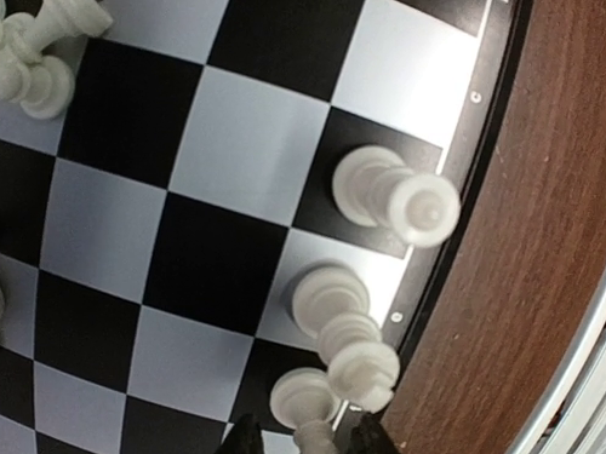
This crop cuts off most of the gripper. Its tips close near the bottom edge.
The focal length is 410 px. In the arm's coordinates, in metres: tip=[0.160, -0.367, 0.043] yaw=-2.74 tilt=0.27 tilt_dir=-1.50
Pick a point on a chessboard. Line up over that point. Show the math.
Chessboard: at (159, 216)
Going straight down, the gripper lands at: (307, 434)
Offset right in the image ≈ -0.036 m
Offset up in the image ≈ 0.053 m
Image right, in the arm's axes = (cos(yaw), sin(yaw)) = (cos(-2.74), sin(-2.74)) = (-0.920, -0.391)
Image up, in the arm's axes = (-sin(yaw), cos(yaw)) = (0.391, -0.920)
Move = offset right × image right + offset up × image up = -0.036 × (-0.920, -0.391) + 0.053 × (0.391, -0.920) = (0.054, -0.035) m
Target = tip + move = (0.160, -0.367) + (0.054, -0.035) = (0.214, -0.402) m
Distance to move = √(0.054² + (-0.035)²) = 0.064 m
Lined up already (within 0.02 m)? 0.064 ≥ 0.02, so no
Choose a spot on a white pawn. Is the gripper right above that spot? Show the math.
White pawn: at (304, 403)
Going straight down, the gripper lands at: (307, 434)
Offset right in the image ≈ 0.000 m
Offset up in the image ≈ 0.004 m
Image right, in the arm's axes = (cos(yaw), sin(yaw)) = (cos(-2.74), sin(-2.74)) = (-0.920, -0.391)
Image up, in the arm's axes = (-sin(yaw), cos(yaw)) = (0.391, -0.920)
Move = offset right × image right + offset up × image up = 0.000 × (-0.920, -0.391) + 0.004 × (0.391, -0.920) = (0.002, -0.004) m
Target = tip + move = (0.160, -0.367) + (0.002, -0.004) = (0.162, -0.371) m
Distance to move = √(0.002² + (-0.004)²) = 0.004 m
Lined up (within 0.02 m)? 0.004 < 0.02, so yes
